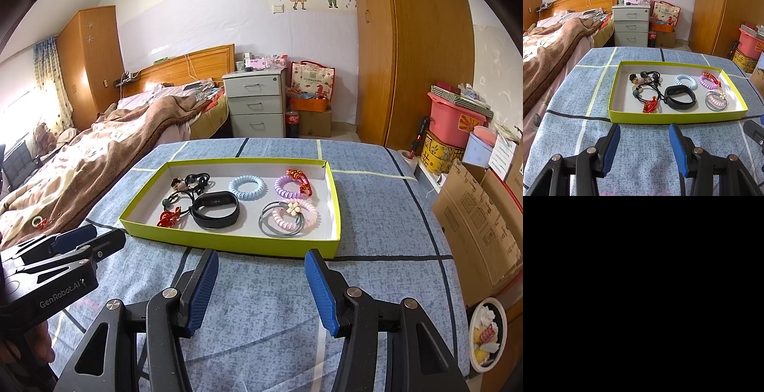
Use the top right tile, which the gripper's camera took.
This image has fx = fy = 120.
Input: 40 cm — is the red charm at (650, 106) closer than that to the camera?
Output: yep
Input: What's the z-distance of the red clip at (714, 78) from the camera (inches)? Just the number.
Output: 11.2
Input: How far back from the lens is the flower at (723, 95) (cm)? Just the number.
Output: 23.1
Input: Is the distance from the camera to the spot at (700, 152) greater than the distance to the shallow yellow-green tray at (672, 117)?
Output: nope
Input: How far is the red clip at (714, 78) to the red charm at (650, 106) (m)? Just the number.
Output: 0.201
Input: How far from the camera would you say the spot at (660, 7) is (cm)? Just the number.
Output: 123.8
